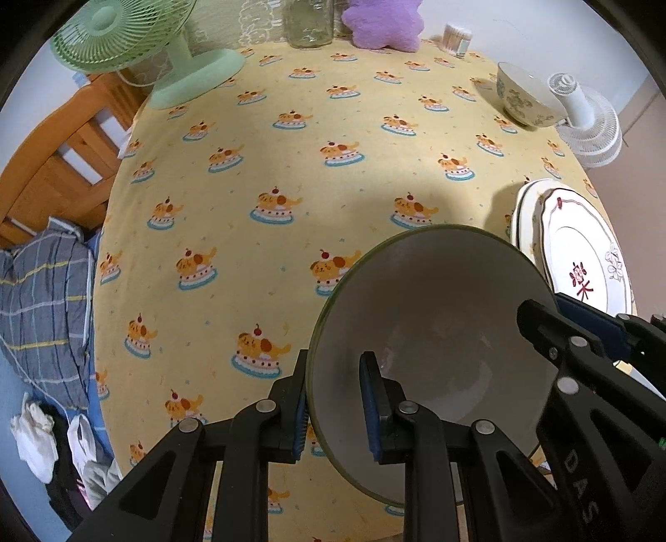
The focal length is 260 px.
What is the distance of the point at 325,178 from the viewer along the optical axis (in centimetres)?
20.8

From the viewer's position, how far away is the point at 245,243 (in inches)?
7.55

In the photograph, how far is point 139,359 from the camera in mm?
166

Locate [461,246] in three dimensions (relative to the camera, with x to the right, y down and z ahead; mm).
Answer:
(57, -20, 105)

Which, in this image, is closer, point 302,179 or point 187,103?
point 302,179

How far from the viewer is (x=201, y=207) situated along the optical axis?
0.200 meters

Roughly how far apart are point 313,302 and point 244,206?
10.3 cm

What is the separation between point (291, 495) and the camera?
0.146 m

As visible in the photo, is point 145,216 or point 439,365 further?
point 145,216

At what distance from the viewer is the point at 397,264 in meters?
0.106

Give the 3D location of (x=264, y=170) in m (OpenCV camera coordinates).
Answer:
(-0.066, -0.110, 0.210)

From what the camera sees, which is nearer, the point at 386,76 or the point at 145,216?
the point at 145,216

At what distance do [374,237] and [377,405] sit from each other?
143 mm

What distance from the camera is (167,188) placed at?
0.206m

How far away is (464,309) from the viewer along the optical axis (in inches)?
4.70

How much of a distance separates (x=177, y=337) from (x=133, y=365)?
0.190 ft

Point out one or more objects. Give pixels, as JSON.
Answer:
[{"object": "green fan", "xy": [137, 50]}, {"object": "small floral bowl", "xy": [526, 97]}]
